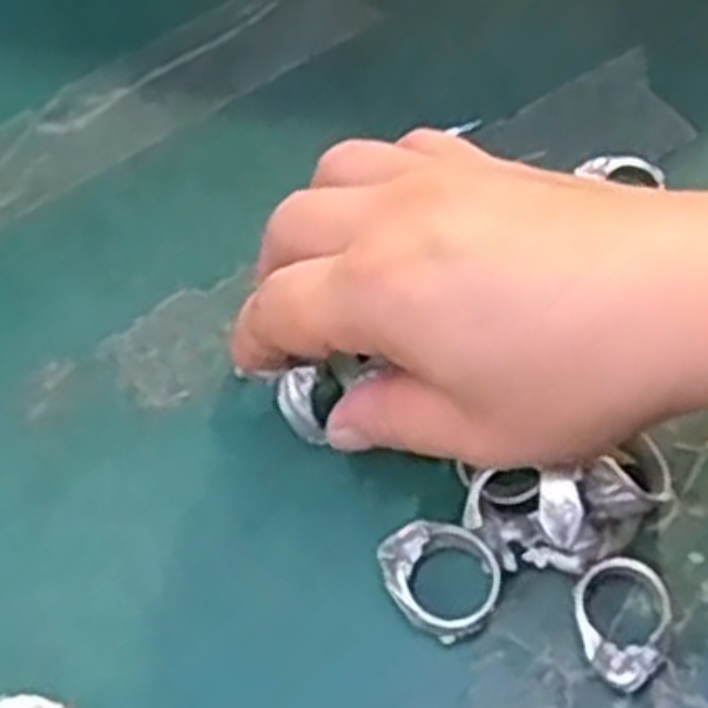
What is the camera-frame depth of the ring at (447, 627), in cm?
30.7
